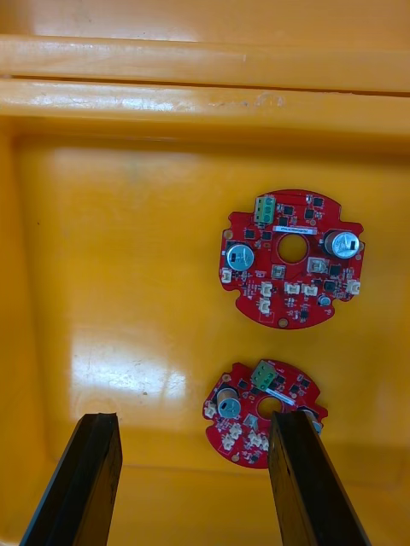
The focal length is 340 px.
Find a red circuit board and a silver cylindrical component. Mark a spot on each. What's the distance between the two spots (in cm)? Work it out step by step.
Red circuit board: at (313, 218), depth ≈ 21.2 cm
Silver cylindrical component: at (226, 403), depth ≈ 23.4 cm
Gap across the image ≈ 13.7 cm
Depth gap = 23.4 - 21.2 = 2.2 cm
Distance = √(gap across the image² + depth gap²) = √(13.7² + 2.2²) = 13.9 cm
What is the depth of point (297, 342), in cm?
24.4
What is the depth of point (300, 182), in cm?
21.0
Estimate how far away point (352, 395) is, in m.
0.26
